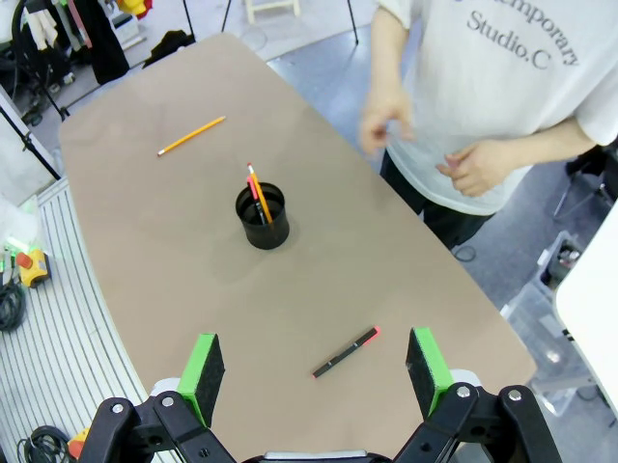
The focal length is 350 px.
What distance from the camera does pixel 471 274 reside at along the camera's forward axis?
157.1cm

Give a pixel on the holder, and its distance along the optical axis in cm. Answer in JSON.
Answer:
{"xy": [262, 217], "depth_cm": 59.1}

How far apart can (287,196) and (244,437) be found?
1.470 ft

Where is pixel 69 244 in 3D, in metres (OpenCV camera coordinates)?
(-0.650, 0.010, 0.799)

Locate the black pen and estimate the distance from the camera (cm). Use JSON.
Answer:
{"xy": [346, 351], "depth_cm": 54.9}

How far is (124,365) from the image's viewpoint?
2.216 ft

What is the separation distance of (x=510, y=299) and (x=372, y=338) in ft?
4.239

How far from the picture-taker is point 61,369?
0.666m

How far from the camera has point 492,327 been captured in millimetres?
562

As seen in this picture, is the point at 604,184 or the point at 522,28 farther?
the point at 604,184

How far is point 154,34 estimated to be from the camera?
8.379 feet

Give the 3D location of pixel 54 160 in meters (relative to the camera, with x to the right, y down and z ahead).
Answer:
(-1.765, -0.556, 1.945)

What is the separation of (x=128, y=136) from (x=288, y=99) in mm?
407

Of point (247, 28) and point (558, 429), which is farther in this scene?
point (247, 28)

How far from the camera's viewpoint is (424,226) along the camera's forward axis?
64.6cm

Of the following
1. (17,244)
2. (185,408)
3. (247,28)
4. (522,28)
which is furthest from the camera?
(247,28)

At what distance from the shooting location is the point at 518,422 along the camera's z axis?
0.074 m

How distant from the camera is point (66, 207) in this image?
84.9 cm

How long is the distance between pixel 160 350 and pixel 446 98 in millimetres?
682
